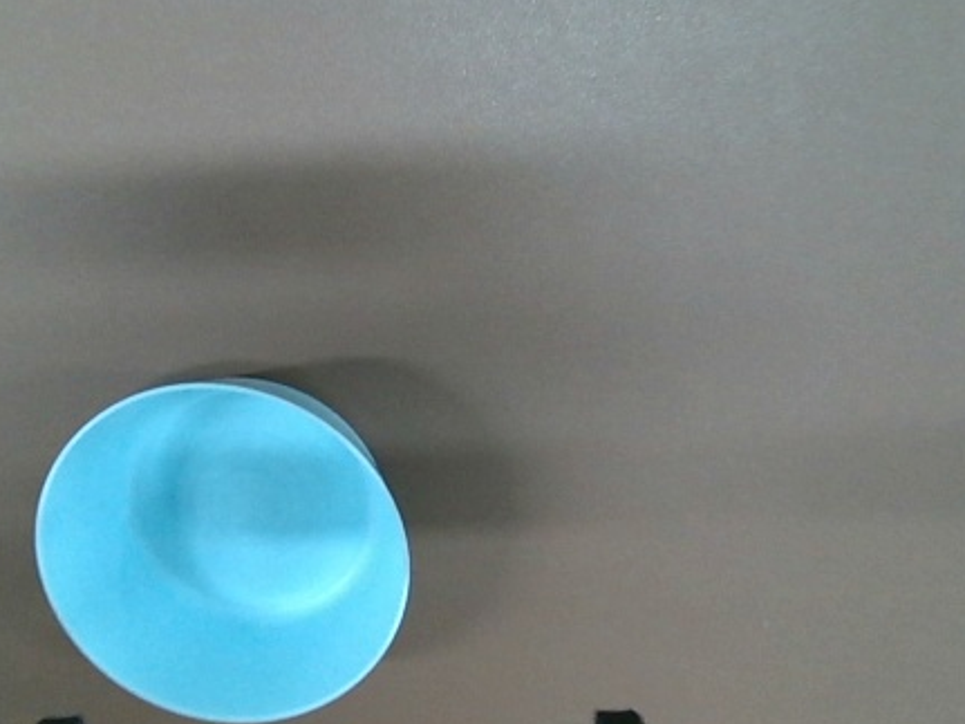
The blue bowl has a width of twelve centimetres.
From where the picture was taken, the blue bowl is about thirty-two centimetres away.
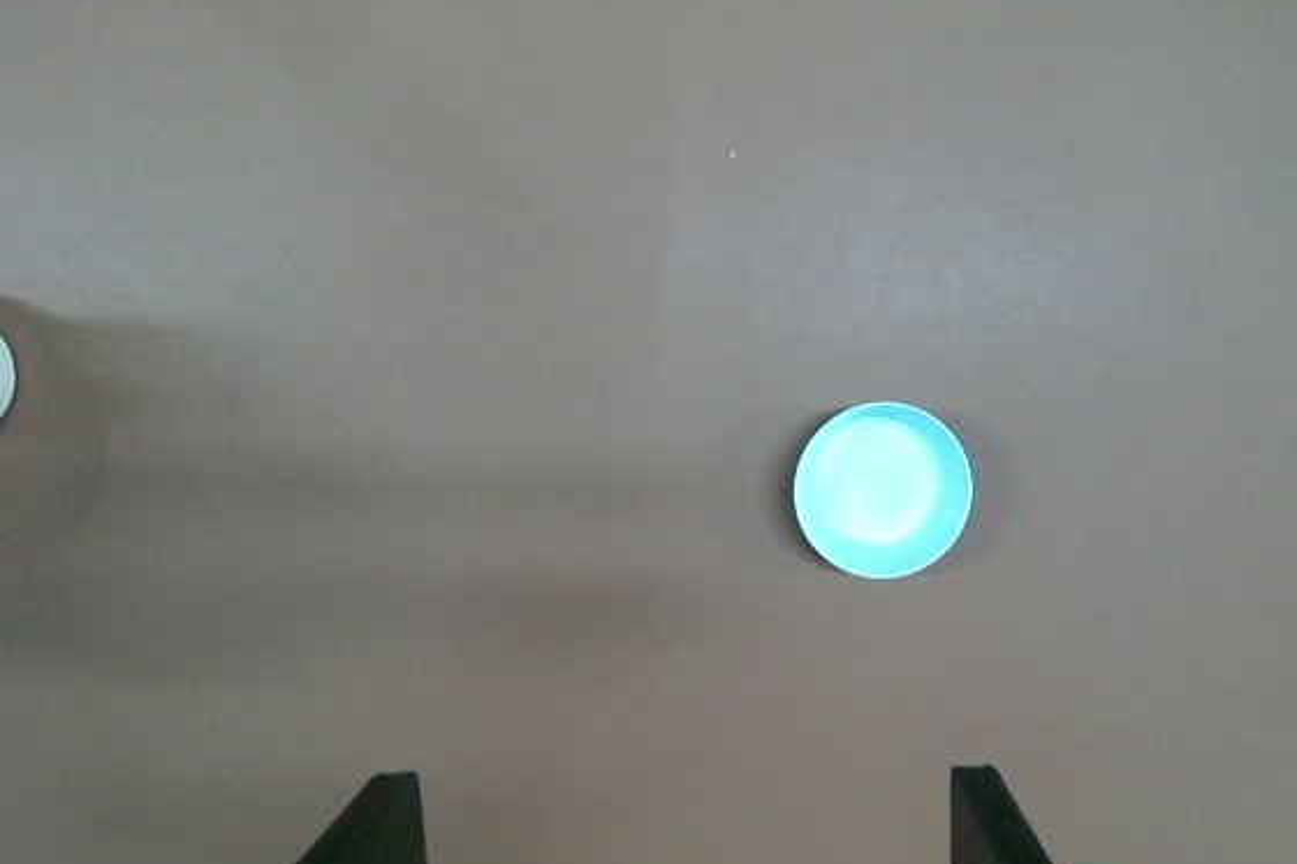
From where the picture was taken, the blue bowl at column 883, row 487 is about sixty-four centimetres away.
